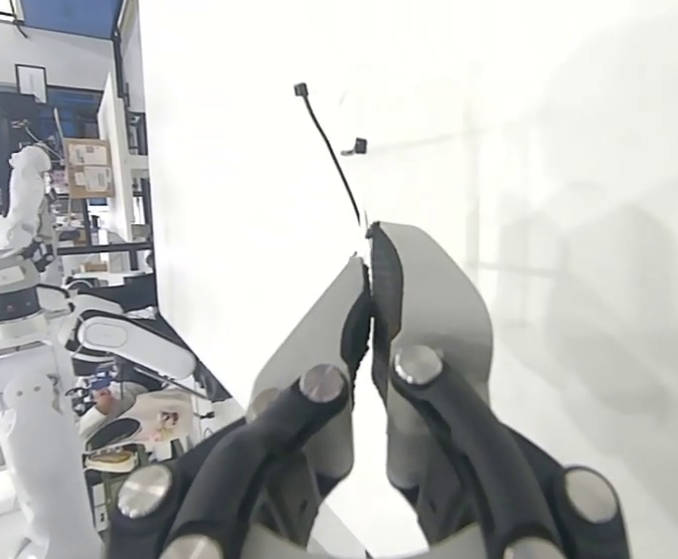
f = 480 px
How far is the surface at column 173, row 224 from where the picture was taken? Use a full sentence.
The surface at column 173, row 224 is at a depth of 26.8 in.
How much distance separates the camera from the surface at column 155, row 127? Use a full sentence.
The depth of the surface at column 155, row 127 is 28.5 in.
Measure the straight-line distance from the surface at column 155, row 127 to the surface at column 601, row 227. Use a full sentence.
The actual distance between the surface at column 155, row 127 and the surface at column 601, row 227 is close to 29.1 in.
If you stretched a string from the surface at column 210, row 174 straight to the surface at column 173, row 224, how long would it be? Use a full sentence.
The surface at column 210, row 174 and the surface at column 173, row 224 are 8.7 in apart.
